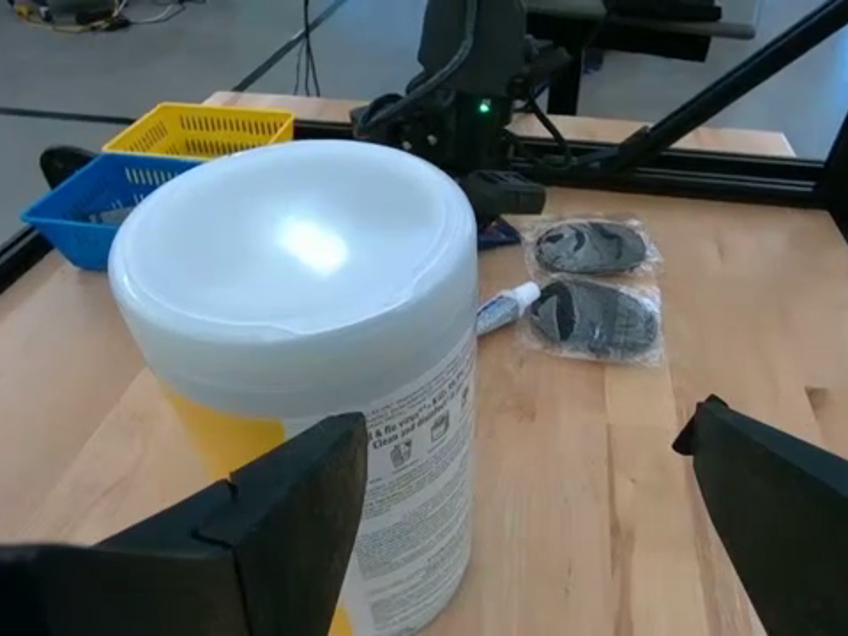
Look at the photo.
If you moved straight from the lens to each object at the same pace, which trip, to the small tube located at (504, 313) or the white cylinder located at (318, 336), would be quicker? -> The white cylinder.
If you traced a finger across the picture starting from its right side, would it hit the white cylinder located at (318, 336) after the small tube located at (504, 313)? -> Yes.
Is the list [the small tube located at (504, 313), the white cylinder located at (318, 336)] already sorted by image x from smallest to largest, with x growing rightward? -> No.
